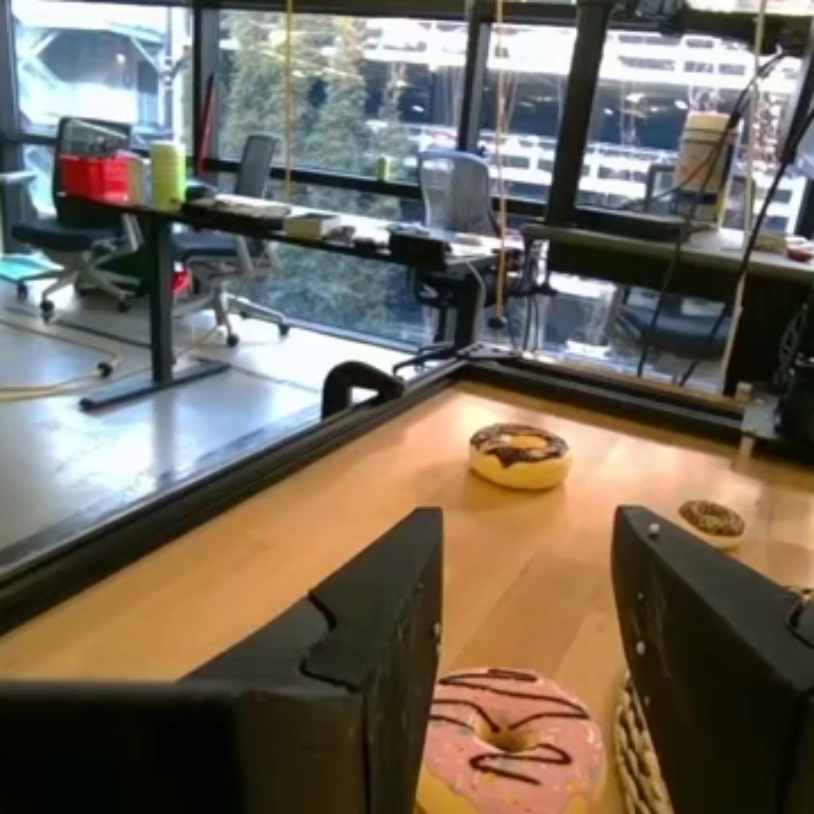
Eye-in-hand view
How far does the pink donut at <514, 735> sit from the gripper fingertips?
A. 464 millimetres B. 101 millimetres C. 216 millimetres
C
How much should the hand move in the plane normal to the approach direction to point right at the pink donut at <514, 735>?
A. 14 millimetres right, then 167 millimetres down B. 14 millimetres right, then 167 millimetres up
A
